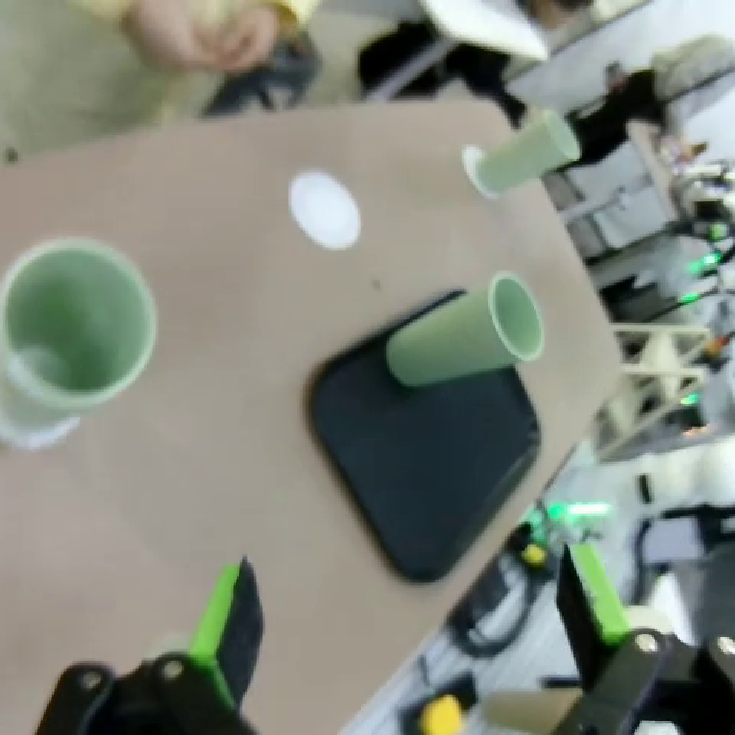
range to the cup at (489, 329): 20 inches
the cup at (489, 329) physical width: 3 inches
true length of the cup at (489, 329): 7 inches
